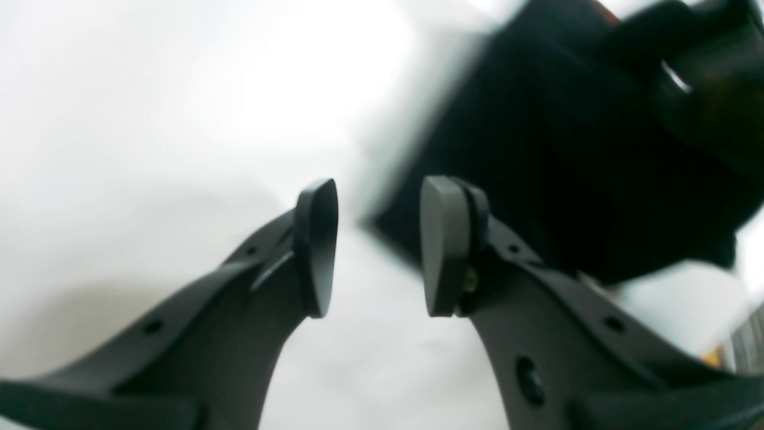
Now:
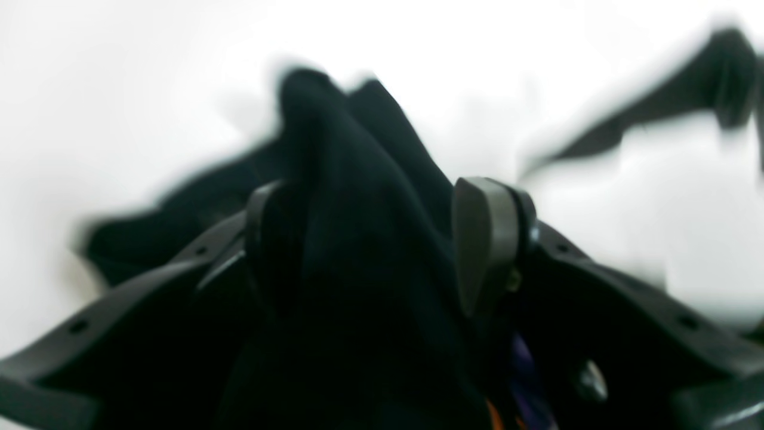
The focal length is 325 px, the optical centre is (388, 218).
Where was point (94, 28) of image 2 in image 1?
out of view
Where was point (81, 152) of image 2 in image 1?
[61, 56]
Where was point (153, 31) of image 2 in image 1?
out of view
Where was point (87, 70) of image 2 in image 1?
out of view
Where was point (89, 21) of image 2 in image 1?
out of view
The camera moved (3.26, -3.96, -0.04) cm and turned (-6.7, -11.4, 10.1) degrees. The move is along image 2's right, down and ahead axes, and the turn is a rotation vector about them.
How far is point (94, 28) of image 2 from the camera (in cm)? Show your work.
Match in image 1: out of view, so can't triangulate
Depth ≈ 19.9 cm
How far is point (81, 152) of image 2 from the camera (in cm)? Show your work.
Match in image 1: (61, 56)
Lens distortion: too large to triangulate
Depth ≈ 19.5 cm
